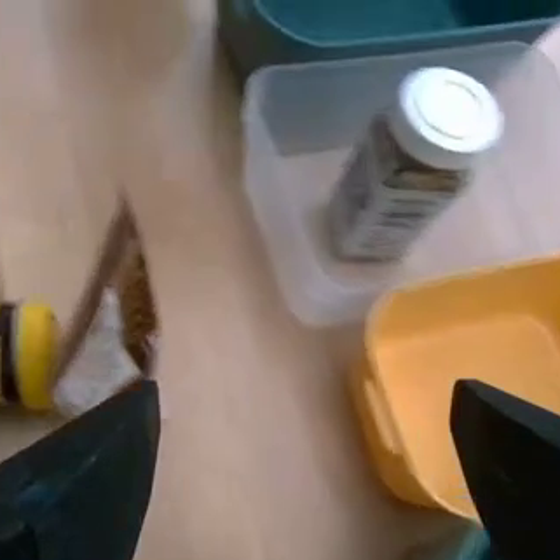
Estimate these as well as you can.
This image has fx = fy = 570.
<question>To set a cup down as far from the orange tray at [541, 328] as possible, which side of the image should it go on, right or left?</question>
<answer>Left</answer>
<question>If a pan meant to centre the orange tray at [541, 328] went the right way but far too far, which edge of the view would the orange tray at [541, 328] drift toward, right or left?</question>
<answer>Left</answer>
